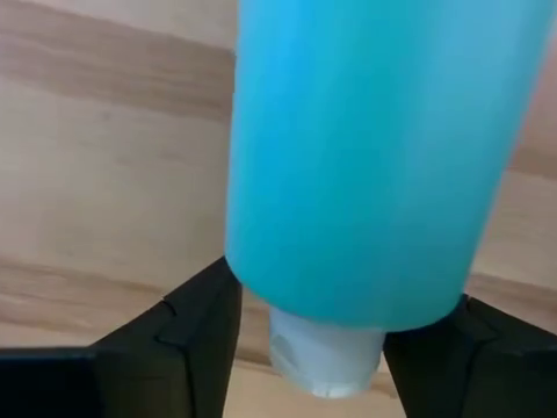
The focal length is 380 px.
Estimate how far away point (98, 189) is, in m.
0.105
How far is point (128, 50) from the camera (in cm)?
9.1
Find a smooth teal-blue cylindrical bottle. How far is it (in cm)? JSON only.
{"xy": [385, 83], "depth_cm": 5.0}
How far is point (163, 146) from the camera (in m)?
0.100
